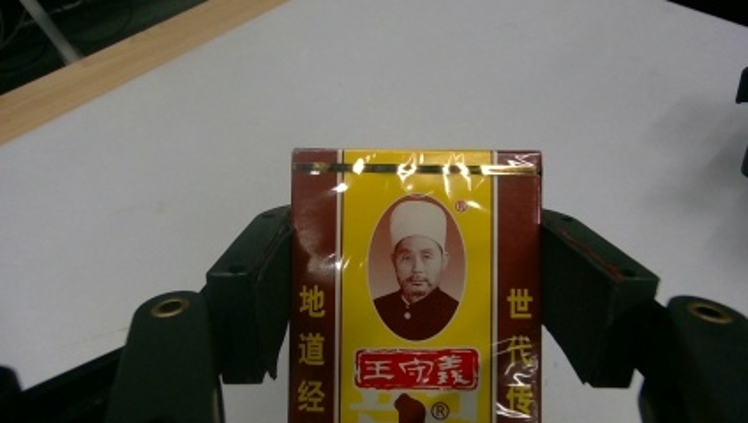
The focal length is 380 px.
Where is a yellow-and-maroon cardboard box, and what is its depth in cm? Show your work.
Pixel: (413, 333)
Edge pixels: (293, 286), (538, 286)
Size in pixels = 538 − 293 = 245 px
Real size ≈ 5.5 cm
Depth = focal length × real size / size in pixels = 380 × 5.5 / 245 = 8.5 cm
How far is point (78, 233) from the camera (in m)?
0.216
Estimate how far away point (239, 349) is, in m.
0.069
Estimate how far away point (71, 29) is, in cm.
136.1
